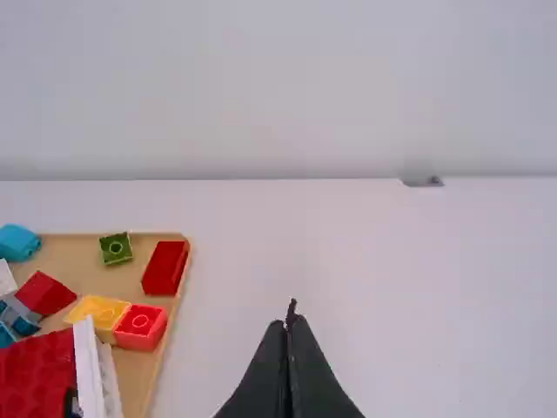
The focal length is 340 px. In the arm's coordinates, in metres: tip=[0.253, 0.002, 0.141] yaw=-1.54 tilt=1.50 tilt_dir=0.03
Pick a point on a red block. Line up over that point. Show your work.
Red block: pixel (141, 326)
Spot straight below the gripper: below the picture
Offset right in the picture ≈ -0.124 m
Offset up in the picture ≈ 0.136 m
Picture right, in the arm's axes = (cos(yaw), sin(yaw)) = (cos(-1.54), sin(-1.54)) = (0.031, -1.000)
Picture up, in the arm's axes = (-sin(yaw), cos(yaw)) = (1.000, 0.031)
Move = offset right * picture right + offset up * picture up = -0.124 * (0.031, -1.000) + 0.136 * (1.000, 0.031) = (0.132, 0.128) m
New position = tip + move = (0.253, 0.002) + (0.132, 0.128) = (0.385, 0.130) m
Distance to move = sqrt(0.132^2 + 0.128^2) = 0.184 m
Lined up before the move (within 0.02 m)? 0.184 >= 0.02, so no
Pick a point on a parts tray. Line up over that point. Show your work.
Parts tray: pixel (78, 264)
Spot straight below the gripper: below the picture
Offset right in the picture ≈ -0.237 m
Offset up in the picture ≈ 0.237 m
Picture right, in the arm's axes = (cos(yaw), sin(yaw)) = (cos(-1.54), sin(-1.54)) = (0.031, -1.000)
Picture up, in the arm's axes = (-sin(yaw), cos(yaw)) = (1.000, 0.031)
Move = offset right * picture right + offset up * picture up = -0.237 * (0.031, -1.000) + 0.237 * (1.000, 0.031) = (0.230, 0.244) m
New position = tip + move = (0.253, 0.002) + (0.230, 0.244) = (0.483, 0.246) m
Distance to move = sqrt(0.230^2 + 0.244^2) = 0.335 m
Lined up before the move (within 0.02 m)? 0.335 >= 0.02, so no
